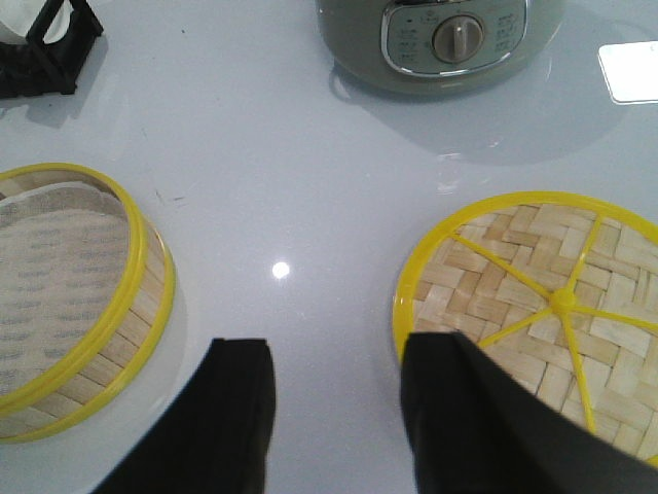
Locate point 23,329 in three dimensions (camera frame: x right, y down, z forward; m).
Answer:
(-0.235, 0.073, 0.397)

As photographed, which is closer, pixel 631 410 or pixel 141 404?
pixel 631 410

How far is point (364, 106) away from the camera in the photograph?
51.8 cm

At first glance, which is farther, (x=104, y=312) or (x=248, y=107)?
(x=248, y=107)

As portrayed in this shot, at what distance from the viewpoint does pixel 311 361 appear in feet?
1.25

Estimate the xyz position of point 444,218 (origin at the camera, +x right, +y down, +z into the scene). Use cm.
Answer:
(10.2, -1.4, 43.4)

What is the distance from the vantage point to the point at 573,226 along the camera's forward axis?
38.0 centimetres

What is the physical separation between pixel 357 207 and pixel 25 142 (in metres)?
0.38

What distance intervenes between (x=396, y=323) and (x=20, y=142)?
1.525 ft

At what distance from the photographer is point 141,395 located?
387 mm

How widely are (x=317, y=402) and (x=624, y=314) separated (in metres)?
0.21

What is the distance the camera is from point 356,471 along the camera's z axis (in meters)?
0.34

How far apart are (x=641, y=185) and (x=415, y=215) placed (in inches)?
7.30

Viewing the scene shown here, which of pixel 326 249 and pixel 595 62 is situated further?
pixel 595 62

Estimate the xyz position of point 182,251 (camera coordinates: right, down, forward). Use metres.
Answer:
(-0.128, 0.015, 0.453)

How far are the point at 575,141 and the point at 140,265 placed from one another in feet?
1.26

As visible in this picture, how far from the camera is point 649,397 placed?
0.31m

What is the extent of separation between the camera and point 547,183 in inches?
17.23

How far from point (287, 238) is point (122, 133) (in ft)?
0.78

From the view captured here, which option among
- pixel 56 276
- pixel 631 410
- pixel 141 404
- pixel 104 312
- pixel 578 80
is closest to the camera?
pixel 631 410

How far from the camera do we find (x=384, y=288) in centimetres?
40.6

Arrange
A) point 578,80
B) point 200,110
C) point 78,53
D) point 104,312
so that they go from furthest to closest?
1. point 78,53
2. point 200,110
3. point 578,80
4. point 104,312

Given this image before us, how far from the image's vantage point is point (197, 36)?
0.62 metres
